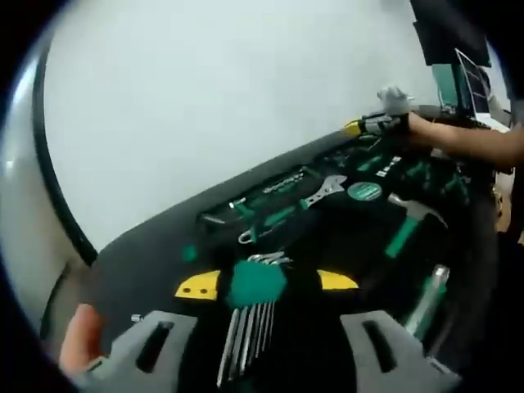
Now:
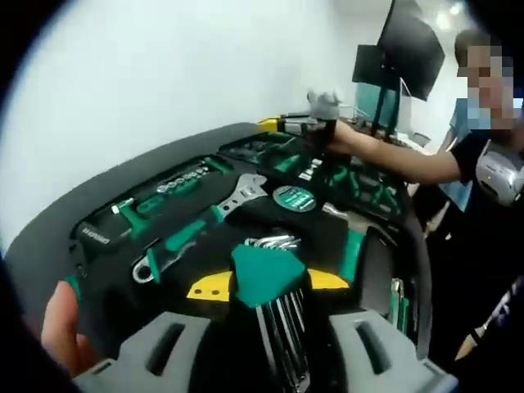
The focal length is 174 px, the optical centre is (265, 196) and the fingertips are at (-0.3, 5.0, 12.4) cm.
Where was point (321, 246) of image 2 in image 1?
[375, 230]
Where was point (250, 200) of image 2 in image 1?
[330, 194]
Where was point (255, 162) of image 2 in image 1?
[342, 165]
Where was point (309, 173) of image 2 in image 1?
[386, 170]
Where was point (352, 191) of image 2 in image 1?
[422, 182]
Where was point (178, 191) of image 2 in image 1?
[279, 191]
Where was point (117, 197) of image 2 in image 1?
[233, 198]
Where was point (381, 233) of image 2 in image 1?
[439, 220]
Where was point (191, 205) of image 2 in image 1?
[287, 199]
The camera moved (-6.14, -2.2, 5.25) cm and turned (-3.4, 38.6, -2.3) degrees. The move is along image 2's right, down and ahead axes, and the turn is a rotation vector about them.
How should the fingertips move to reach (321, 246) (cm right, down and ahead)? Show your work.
In image 1: (375, 230)
Lens distortion: too large to triangulate
Estimated depth ≈ 15.2 cm
Right of the camera ≈ 5.2 cm
Down from the camera ≈ 4.7 cm
Offset = (right, down, depth) − fingertips = (5.2, 4.7, 15.2) − (-0.3, 5.0, 12.4) = (5.5, -0.3, 2.8) cm
Between the fingers? no
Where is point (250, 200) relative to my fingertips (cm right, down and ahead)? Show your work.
In image 1: (330, 194)
Lens distortion: too large to triangulate
Estimated depth ≈ 20.1 cm
Right of the camera = (x − centre x) × depth ÷ focal length = (250 − 265) × 20.1 ÷ 174 = -1.7 cm
Down from the camera = (y − centre y) × depth ÷ focal length = (200 − 196) × 20.1 ÷ 174 = 0.5 cm
Offset = (right, down, depth) − fingertips = (-1.7, 0.5, 20.1) − (-0.3, 5.0, 12.4) = (-1.4, -4.5, 7.7) cm
Between the fingers? no
